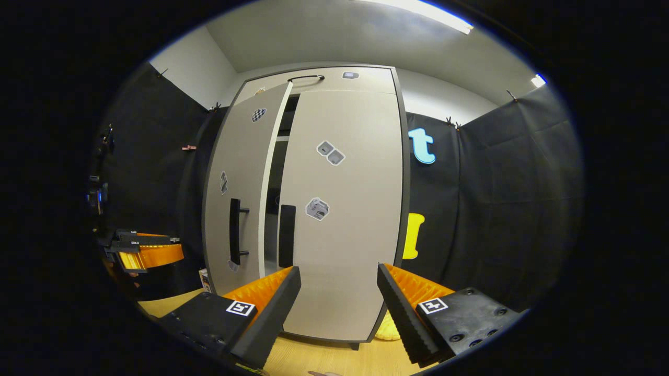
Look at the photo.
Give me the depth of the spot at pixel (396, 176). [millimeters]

In this image, the depth of the spot at pixel (396, 176) is roughly 314 mm.

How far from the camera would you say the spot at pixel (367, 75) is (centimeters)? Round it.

In camera coordinates, the spot at pixel (367, 75) has a depth of 38 cm.

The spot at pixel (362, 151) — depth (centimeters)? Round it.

The camera sees the spot at pixel (362, 151) at a depth of 32 cm.

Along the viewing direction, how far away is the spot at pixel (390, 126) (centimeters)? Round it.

The depth of the spot at pixel (390, 126) is 33 cm.

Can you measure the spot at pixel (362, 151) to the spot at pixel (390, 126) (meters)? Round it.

The real-world distance between the spot at pixel (362, 151) and the spot at pixel (390, 126) is approximately 0.10 m.

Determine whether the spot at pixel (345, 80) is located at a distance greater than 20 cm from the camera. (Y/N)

Y

